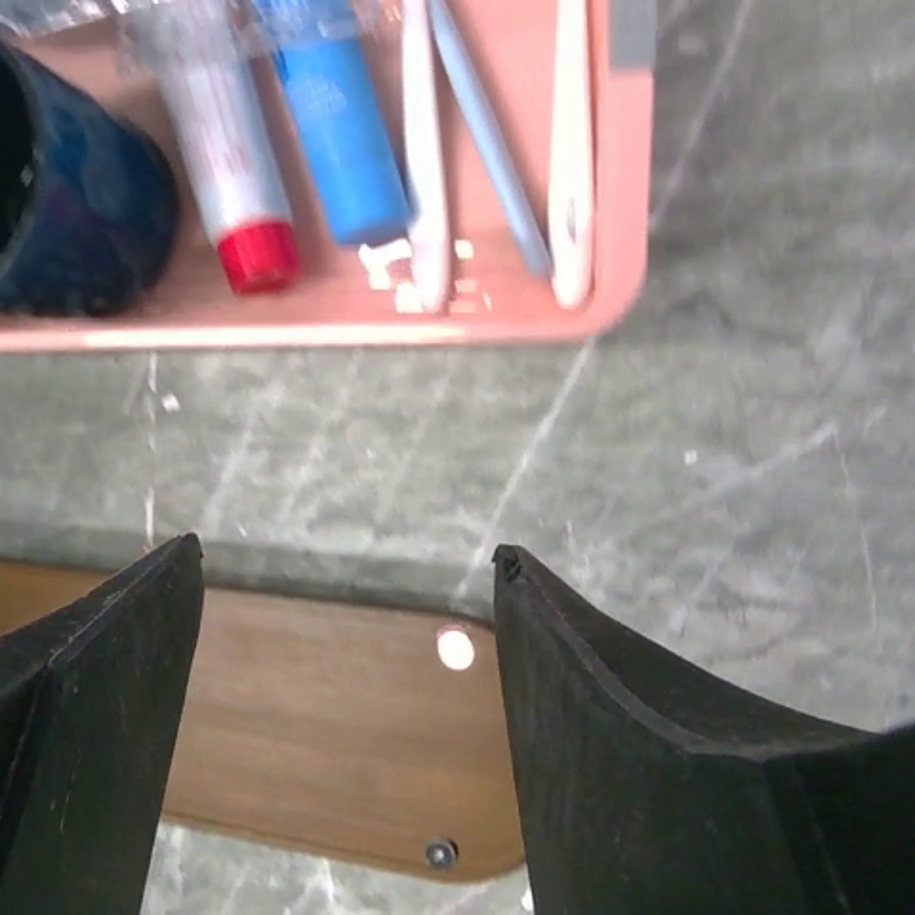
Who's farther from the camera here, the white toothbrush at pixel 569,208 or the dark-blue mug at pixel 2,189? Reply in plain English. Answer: Between the white toothbrush at pixel 569,208 and the dark-blue mug at pixel 2,189, the greater distance from the camera belongs to the dark-blue mug.
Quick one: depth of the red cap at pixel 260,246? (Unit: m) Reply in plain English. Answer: Along the camera's viewing axis, the red cap at pixel 260,246 is 0.291 m out.
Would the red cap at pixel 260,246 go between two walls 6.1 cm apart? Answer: yes
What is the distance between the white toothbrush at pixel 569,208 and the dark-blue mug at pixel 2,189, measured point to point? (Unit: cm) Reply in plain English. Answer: In the real scene, the white toothbrush at pixel 569,208 and the dark-blue mug at pixel 2,189 are separated by 22.0 cm, point to point.
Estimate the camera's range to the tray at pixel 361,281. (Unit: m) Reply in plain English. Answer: From the lens, the tray at pixel 361,281 is about 0.306 m away.
